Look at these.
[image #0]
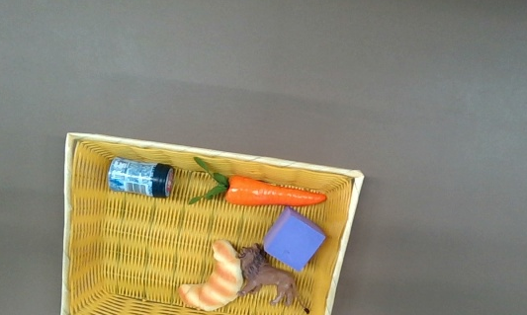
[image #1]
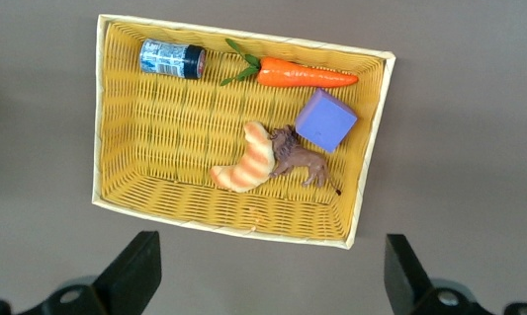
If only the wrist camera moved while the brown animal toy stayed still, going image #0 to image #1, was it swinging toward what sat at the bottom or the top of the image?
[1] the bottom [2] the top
1
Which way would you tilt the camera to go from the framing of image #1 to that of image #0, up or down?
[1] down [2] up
2
